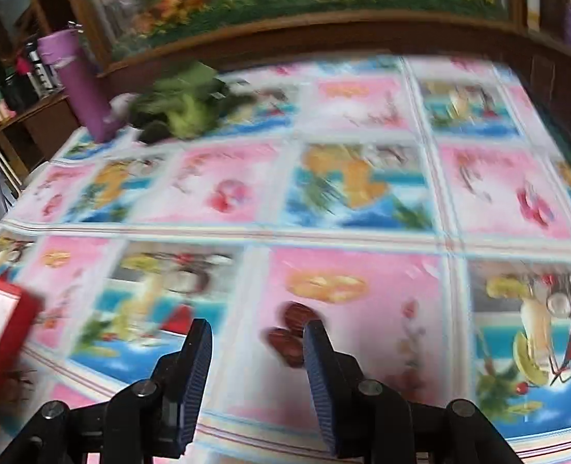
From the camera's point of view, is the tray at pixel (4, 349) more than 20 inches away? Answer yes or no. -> no
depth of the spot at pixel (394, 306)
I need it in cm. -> Roughly 18.6 centimeters from the viewpoint.
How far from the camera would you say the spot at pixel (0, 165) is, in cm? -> Approximately 140.0 centimeters.
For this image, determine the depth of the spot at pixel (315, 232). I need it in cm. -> Looks like 23.6 centimeters.
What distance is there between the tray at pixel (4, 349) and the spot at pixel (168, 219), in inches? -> They're about 7.9 inches apart.
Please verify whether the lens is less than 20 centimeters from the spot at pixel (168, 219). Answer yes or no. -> no
